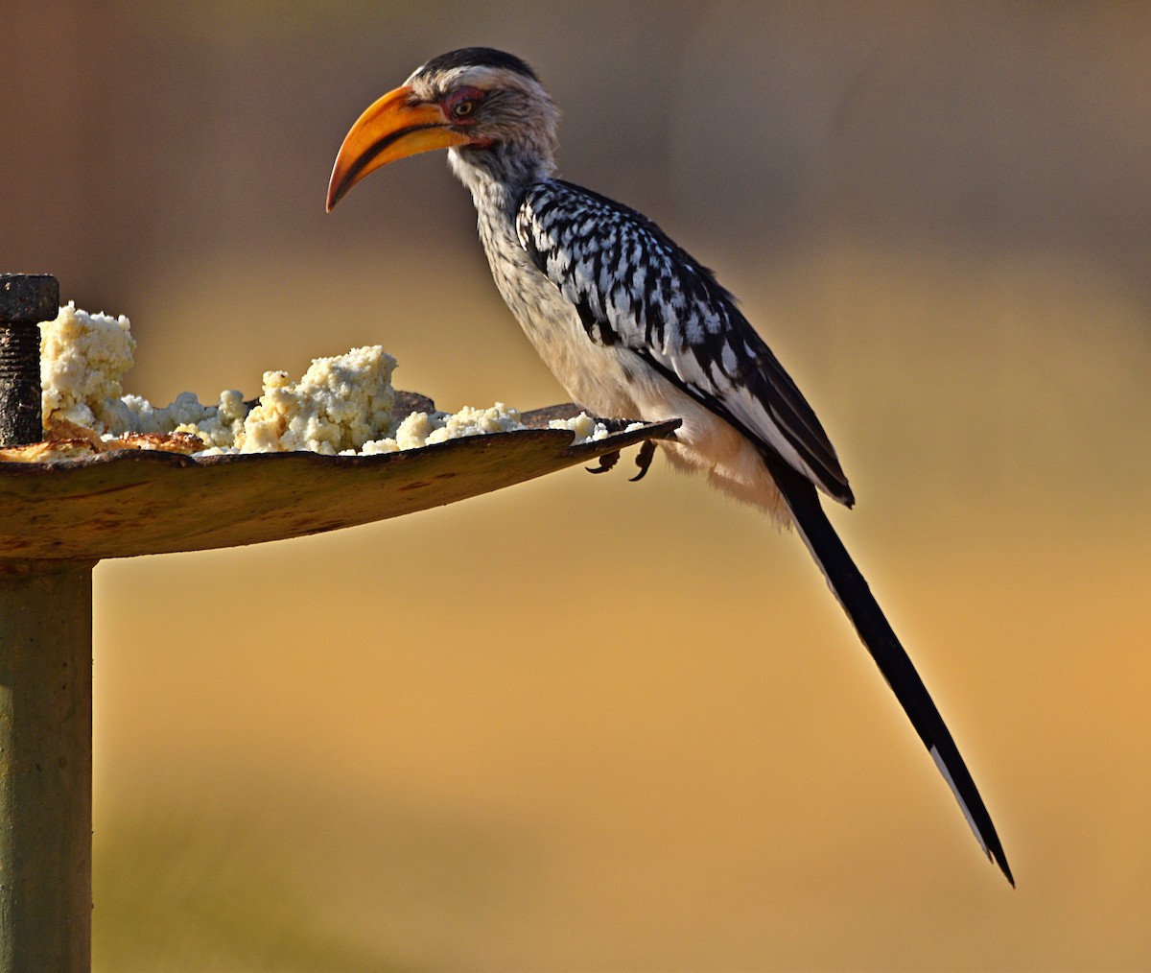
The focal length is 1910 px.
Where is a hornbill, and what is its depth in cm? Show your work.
Position in the image: (638, 329)
Edges: (419, 70), (1012, 882)
Span in pixels = √((1012 − 419)² + (882 − 70)²) = 1005 px
Physical span ≈ 41.0 cm
Distance = focal length × physical span / span in pixels = 1910 × 41.0 / 1005 = 77.9 cm
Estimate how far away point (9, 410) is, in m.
0.525
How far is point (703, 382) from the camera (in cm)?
77.3
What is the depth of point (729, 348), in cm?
78.2
